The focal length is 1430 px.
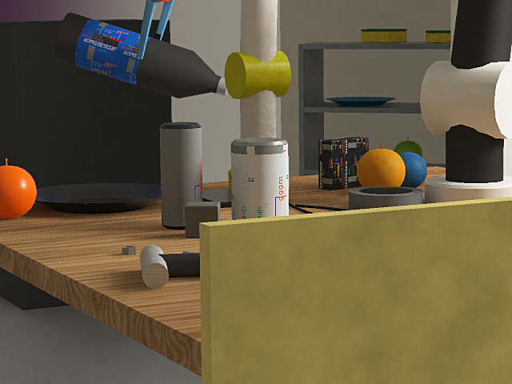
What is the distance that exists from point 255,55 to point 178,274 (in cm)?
71.8

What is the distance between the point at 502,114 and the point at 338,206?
26.3 centimetres

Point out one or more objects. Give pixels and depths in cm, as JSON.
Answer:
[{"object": "plate", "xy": [98, 196], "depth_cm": 210.8}, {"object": "box", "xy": [340, 162], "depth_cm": 220.1}]

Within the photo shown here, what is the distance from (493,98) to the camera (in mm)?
1932

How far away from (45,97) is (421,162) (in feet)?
8.343

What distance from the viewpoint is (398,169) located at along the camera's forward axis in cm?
212.4

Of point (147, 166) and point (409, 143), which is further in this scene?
point (147, 166)

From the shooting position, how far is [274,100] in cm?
217.1

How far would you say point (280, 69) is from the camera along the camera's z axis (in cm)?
215.4

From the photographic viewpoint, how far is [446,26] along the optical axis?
5.779 metres

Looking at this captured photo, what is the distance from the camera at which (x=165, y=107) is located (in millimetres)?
4725

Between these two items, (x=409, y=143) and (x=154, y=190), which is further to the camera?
(x=409, y=143)

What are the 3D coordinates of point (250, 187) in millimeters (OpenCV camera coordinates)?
(-8, -6, 1824)

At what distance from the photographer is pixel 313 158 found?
3.954m

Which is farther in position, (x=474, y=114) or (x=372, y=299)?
(x=474, y=114)

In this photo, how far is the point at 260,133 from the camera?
2.159m

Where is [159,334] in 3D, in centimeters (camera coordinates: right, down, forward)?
(-8.7, 12.9, 128.8)

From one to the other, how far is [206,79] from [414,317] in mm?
1301
